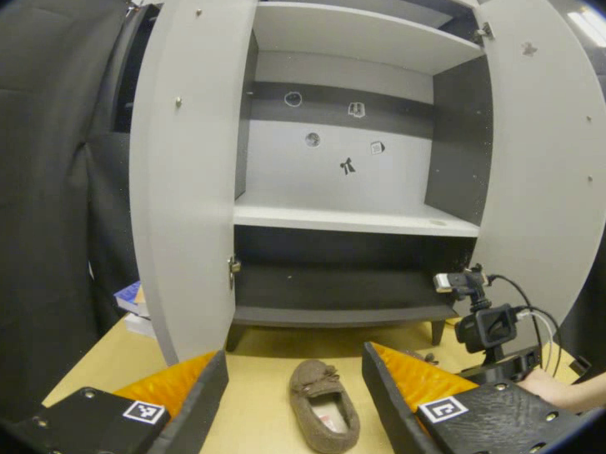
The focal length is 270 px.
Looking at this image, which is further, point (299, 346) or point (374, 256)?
point (374, 256)

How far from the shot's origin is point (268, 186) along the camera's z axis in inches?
26.12

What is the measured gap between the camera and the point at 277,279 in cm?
56.8

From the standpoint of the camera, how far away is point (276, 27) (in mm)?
409

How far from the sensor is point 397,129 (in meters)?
0.628

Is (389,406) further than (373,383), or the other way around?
(373,383)

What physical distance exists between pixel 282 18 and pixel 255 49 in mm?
147

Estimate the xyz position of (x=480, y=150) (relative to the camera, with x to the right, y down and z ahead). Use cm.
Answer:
(36.7, -17.1, 43.5)

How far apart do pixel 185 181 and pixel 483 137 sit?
1.766 feet

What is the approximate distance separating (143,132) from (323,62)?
619 millimetres

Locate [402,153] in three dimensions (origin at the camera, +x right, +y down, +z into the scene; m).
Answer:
(0.266, -0.218, 0.649)

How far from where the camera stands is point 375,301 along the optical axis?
50.4 centimetres

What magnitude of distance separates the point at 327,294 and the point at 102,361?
19.23 inches

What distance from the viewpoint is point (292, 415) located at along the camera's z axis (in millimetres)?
319

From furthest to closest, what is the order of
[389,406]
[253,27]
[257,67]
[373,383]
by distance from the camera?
[257,67] → [253,27] → [373,383] → [389,406]

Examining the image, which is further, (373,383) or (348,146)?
(348,146)

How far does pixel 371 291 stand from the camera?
1.773 ft

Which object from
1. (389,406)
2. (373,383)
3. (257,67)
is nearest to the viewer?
(389,406)

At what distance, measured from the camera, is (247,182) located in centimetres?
65.7

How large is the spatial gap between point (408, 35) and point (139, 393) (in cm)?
67.3

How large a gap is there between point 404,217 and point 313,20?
1.595 ft

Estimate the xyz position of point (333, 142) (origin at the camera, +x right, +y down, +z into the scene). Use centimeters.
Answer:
(7.9, -24.1, 63.4)

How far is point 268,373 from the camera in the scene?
412 mm
